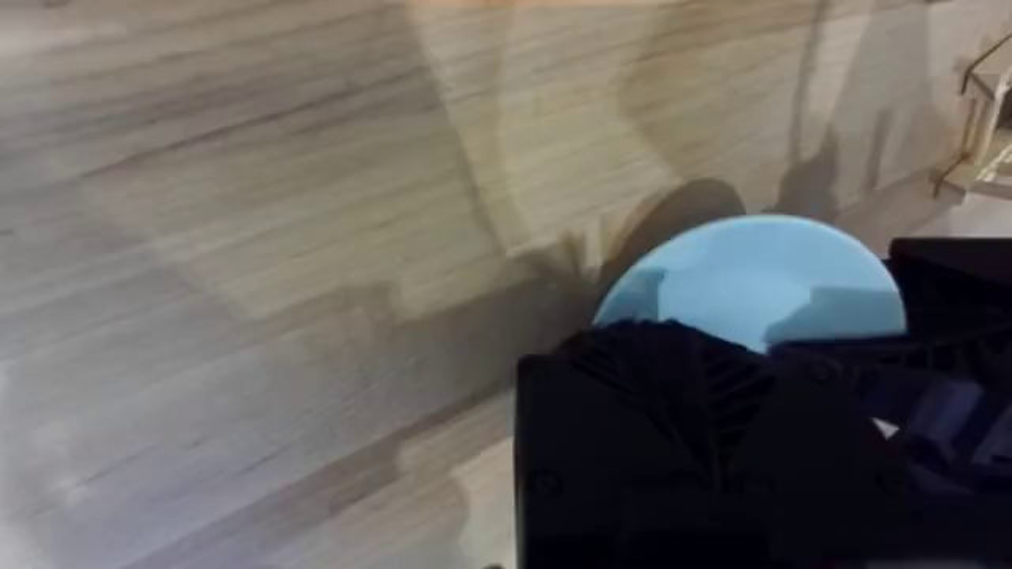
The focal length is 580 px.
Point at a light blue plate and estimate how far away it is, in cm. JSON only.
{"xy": [767, 278], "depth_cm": 19.9}
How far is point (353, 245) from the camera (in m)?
0.141
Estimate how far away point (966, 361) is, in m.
0.189
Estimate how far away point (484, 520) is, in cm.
21.7
